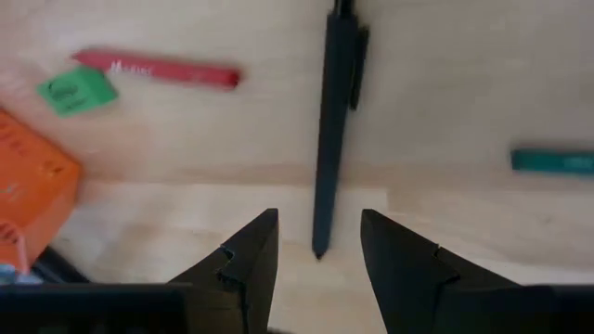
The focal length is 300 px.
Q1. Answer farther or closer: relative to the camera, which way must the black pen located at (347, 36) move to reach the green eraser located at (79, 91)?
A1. Farther.

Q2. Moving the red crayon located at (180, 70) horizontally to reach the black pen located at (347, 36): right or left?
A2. Right.

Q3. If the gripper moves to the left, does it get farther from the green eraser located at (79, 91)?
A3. No.

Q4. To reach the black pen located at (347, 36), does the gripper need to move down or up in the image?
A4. Up.

